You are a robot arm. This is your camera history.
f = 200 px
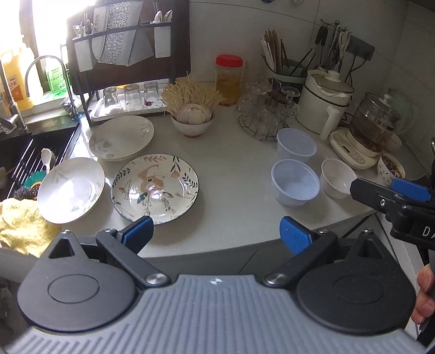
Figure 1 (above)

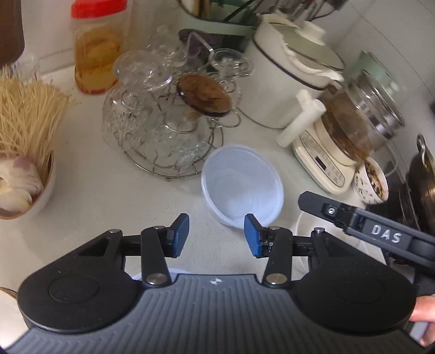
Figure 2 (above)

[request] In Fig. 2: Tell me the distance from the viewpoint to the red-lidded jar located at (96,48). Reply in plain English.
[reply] The camera is 23.6 centimetres from the red-lidded jar located at (96,48).
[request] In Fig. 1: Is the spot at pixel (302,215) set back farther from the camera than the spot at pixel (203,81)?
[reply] No
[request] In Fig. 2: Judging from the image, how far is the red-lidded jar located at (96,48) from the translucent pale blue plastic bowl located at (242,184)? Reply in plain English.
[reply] I'd say 32.2 centimetres.
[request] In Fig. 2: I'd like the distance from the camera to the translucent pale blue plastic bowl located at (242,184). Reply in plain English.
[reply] 31.1 centimetres.
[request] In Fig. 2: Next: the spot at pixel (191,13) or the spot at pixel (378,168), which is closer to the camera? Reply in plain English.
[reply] I'd say the spot at pixel (191,13).
